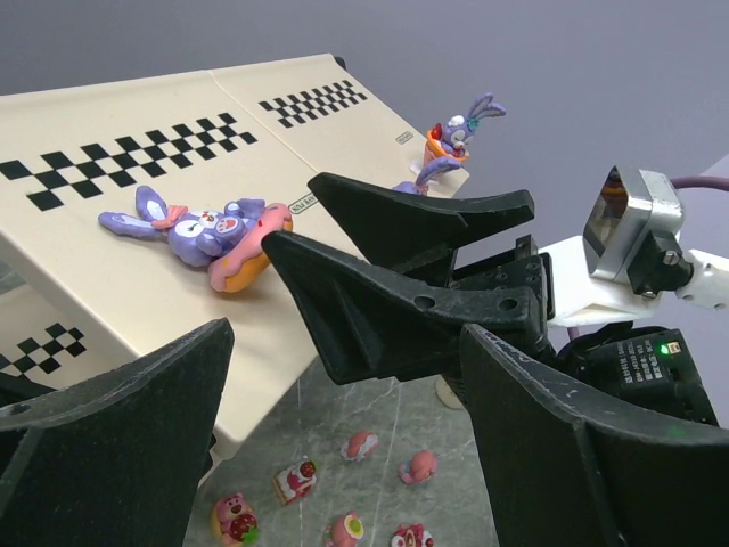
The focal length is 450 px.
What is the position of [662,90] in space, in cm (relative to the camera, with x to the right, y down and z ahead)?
(52.7, -32.7, 77.6)

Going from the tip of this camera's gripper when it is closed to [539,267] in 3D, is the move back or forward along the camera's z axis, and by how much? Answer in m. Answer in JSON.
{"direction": "forward", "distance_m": 0.053}

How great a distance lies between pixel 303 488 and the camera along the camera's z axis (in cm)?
61.5

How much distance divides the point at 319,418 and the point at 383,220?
0.57 meters

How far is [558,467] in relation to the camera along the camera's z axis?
7.3cm

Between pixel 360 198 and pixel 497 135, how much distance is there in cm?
66.1

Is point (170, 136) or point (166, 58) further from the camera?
point (166, 58)

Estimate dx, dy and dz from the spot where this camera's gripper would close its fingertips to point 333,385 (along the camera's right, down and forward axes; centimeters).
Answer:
(-4.8, 17.8, 65.1)

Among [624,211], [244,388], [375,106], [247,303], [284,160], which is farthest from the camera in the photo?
[375,106]

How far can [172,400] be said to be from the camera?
103 mm

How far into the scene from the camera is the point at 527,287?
0.580 ft

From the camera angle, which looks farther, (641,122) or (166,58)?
(641,122)

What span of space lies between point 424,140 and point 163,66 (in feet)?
1.33

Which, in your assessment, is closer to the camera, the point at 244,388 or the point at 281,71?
the point at 244,388

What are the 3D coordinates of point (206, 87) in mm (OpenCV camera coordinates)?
(-134, -163, 381)

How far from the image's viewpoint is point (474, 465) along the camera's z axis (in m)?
0.86

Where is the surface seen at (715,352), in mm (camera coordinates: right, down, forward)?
(640, 138, 799)

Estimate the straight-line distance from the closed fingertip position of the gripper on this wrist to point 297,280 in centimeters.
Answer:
6.3

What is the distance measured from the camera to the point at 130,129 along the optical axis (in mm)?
304

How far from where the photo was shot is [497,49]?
0.70m

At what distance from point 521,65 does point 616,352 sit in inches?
25.44

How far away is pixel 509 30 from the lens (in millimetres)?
681

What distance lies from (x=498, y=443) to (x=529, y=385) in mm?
24

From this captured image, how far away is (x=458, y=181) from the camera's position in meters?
0.53

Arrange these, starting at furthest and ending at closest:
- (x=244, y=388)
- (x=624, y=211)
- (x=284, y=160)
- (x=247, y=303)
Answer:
(x=284, y=160)
(x=247, y=303)
(x=244, y=388)
(x=624, y=211)

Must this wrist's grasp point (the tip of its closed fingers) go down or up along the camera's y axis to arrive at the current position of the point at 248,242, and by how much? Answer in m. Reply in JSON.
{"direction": "up", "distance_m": 0.035}

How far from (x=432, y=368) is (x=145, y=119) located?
0.27 meters
